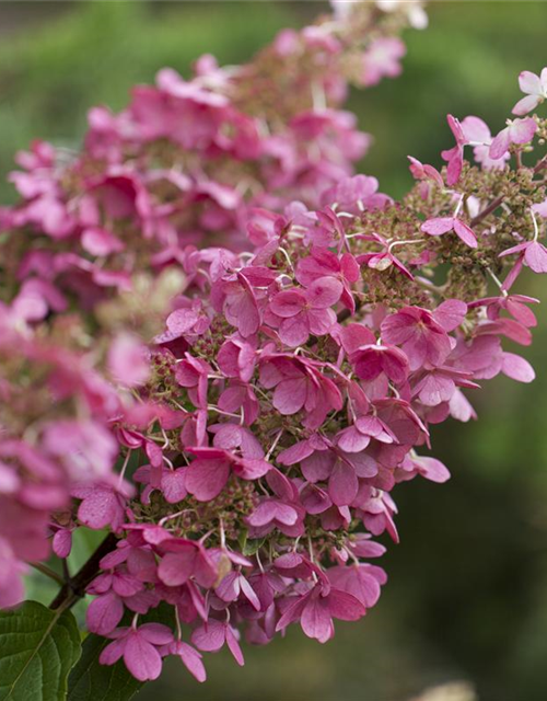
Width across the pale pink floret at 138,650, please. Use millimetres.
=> Maybe 23 millimetres.
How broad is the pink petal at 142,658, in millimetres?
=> 11 millimetres
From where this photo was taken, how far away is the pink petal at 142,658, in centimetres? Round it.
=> It's 43 centimetres away.
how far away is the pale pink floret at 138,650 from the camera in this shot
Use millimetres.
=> It's 429 millimetres away.
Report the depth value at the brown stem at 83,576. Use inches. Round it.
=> Roughly 18 inches from the viewpoint.
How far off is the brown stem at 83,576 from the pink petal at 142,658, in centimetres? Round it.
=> roughly 5 centimetres
